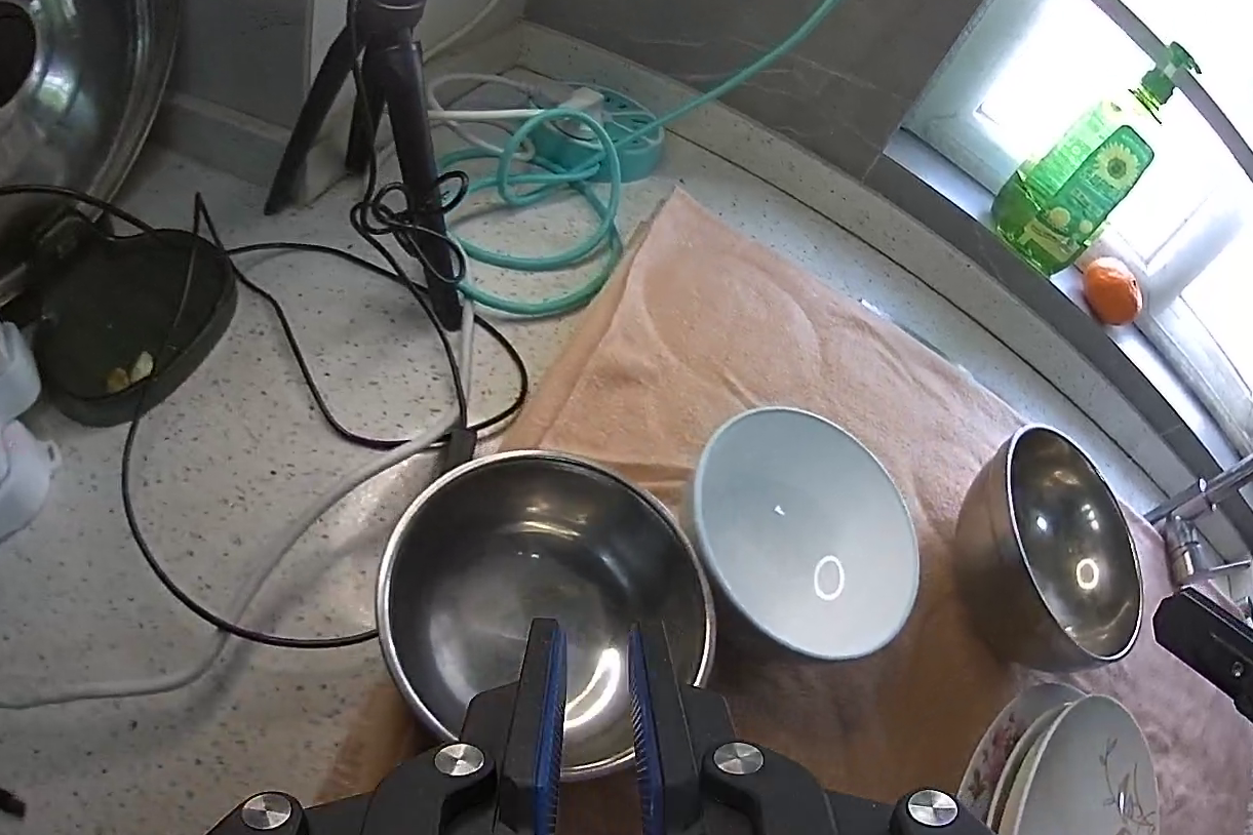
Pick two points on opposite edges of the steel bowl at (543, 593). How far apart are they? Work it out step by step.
Real span ≈ 11.0 cm
Opposite edges: (382, 560), (710, 663)
Span in the image = √((710 − 382)² + (663 − 560)²) = 344 px
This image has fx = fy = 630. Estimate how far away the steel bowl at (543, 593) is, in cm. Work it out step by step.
Depth = focal length × real span / span in the image = 630 × 11.0 / 344 = 20.1 cm
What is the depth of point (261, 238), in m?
0.336
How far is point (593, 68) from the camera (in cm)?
49.8
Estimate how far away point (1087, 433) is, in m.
0.530
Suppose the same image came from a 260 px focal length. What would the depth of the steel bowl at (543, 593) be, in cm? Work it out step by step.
Depth = focal length × real span / span in the image = 260 × 11.0 / 344 = 8.3 cm
